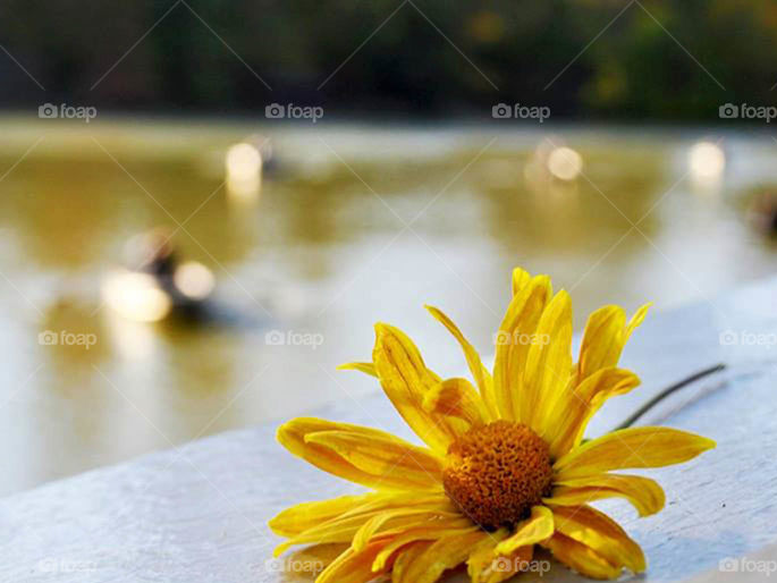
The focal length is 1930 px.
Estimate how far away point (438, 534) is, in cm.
25.4
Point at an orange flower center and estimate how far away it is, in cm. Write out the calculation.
Location: (497, 472)
Edges: (449, 496), (547, 448)
Apparent size = √((547 - 449)² + (496 - 448)²) = 109 px
Real size ≈ 1.4 cm
Distance from the camera = focal length × real size / apparent size = 1930 × 1.4 / 109 = 24.8 cm
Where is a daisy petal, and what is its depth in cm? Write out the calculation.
Location: (369, 517)
Edges: (276, 547), (448, 501)
Apparent size = √((448 - 276)² + (547 - 501)²) = 178 px
Real size ≈ 2.4 cm
Distance from the camera = focal length × real size / apparent size = 1930 × 2.4 / 178 = 26.0 cm
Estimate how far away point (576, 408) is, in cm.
26.2
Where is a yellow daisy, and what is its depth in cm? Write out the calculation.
Location: (483, 459)
Edges: (276, 551), (636, 385)
Apparent size = √((636 - 276)² + (551 - 385)²) = 396 px
Real size ≈ 5.4 cm
Distance from the camera = focal length × real size / apparent size = 1930 × 5.4 / 396 = 26.3 cm
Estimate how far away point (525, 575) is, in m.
0.250
